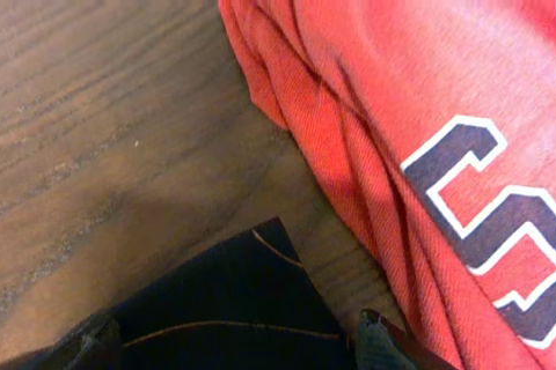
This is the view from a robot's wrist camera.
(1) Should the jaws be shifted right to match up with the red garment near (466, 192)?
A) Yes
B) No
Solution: A)
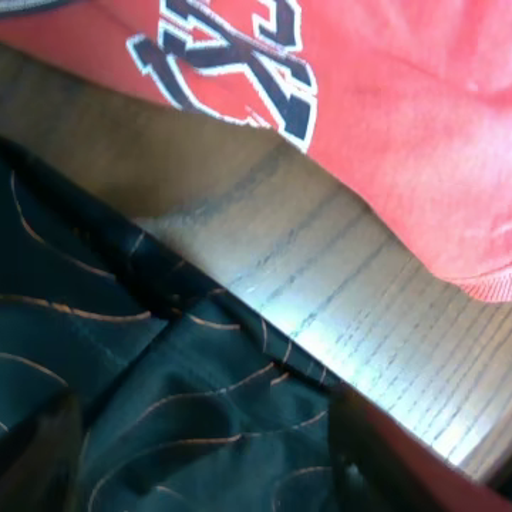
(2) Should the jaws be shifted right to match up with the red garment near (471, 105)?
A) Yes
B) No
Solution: A)
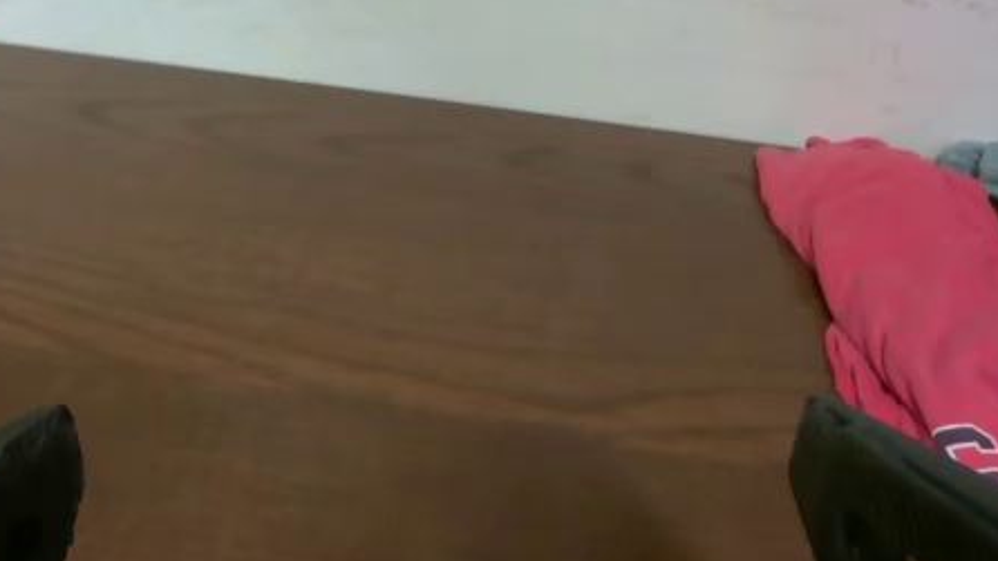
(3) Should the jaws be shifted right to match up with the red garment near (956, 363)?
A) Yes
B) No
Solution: A)
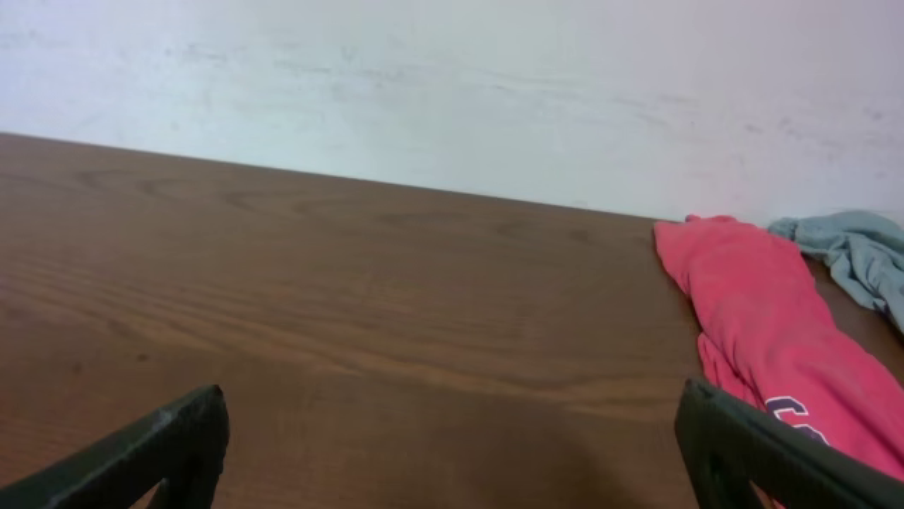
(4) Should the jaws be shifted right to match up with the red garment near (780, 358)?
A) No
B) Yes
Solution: B)
